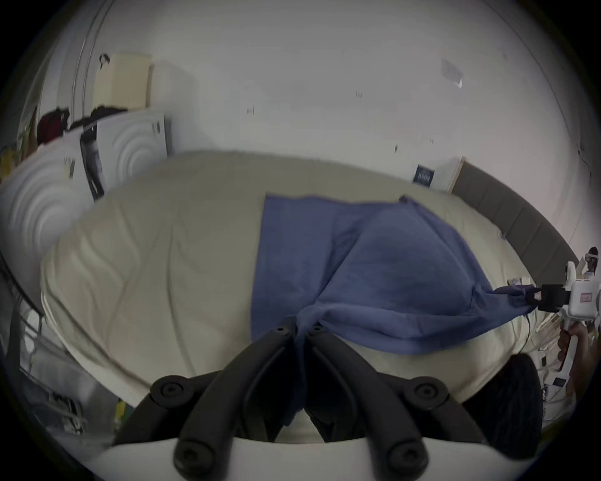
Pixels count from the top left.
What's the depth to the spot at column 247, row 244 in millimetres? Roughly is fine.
319 mm
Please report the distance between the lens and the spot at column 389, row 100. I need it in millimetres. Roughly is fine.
775 mm
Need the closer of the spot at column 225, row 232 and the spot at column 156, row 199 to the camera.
the spot at column 225, row 232
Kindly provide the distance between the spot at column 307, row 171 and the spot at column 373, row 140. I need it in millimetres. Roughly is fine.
603 mm
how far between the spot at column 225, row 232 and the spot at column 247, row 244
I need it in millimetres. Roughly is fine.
59 mm
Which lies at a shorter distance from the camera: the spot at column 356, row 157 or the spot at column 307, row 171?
the spot at column 307, row 171
